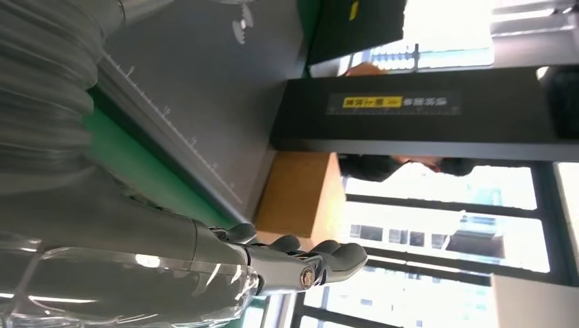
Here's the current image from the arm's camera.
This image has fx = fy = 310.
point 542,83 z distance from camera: 45.0cm
